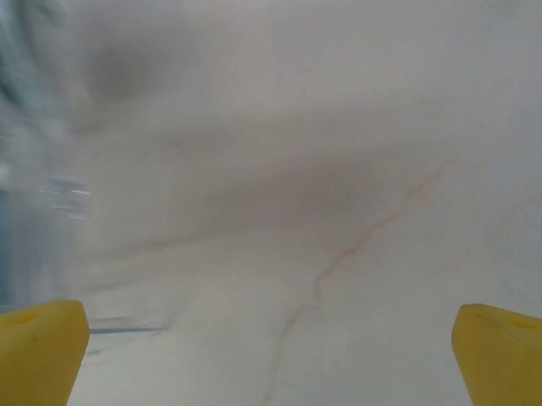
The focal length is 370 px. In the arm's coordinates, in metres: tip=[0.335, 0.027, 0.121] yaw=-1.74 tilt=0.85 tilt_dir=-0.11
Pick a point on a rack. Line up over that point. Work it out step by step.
Rack: pixel (7, 162)
Spot straight below the gripper: (282, 328)
Error right in the picture ≈ -0.173 m
Error up in the picture ≈ 0.096 m
Picture right, in the arm's axes = (cos(yaw), sin(yaw)) = (cos(-1.74), sin(-1.74)) = (-0.168, -0.986)
Picture up, in the arm's axes = (-sin(yaw), cos(yaw)) = (0.986, -0.168)
Move = error right · picture right + error up · picture up = -0.173 · (-0.168, -0.986) + 0.096 · (0.986, -0.168) = (0.124, 0.154) m
New position = tip + move = (0.335, 0.027) + (0.124, 0.154) = (0.459, 0.181) m
Distance to move = √(0.124² + 0.154²) = 0.198 m
Lined up before moving (within 0.02 m)? 0.198 ≥ 0.02, so no
